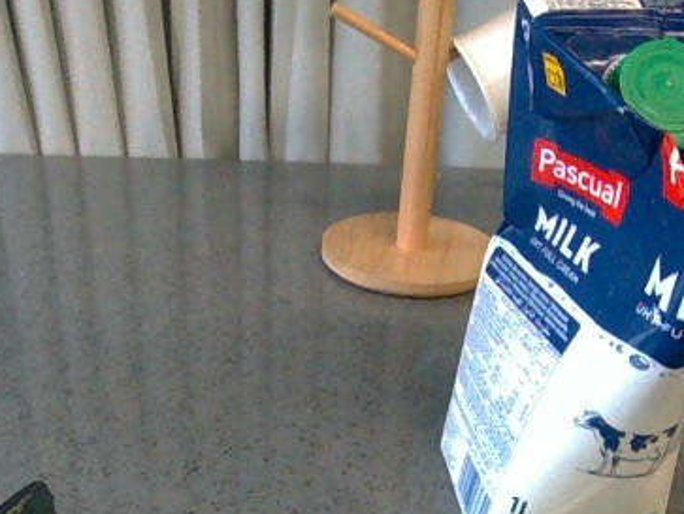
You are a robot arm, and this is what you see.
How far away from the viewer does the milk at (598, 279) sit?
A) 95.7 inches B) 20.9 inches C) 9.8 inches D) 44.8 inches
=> C
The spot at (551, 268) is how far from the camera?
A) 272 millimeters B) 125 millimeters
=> A
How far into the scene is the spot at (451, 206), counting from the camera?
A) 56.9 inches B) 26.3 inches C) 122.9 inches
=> B
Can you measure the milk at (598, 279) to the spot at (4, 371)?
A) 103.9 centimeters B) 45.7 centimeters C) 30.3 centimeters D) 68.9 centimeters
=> C
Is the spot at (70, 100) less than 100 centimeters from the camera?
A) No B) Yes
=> B
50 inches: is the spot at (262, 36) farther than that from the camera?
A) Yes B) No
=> B
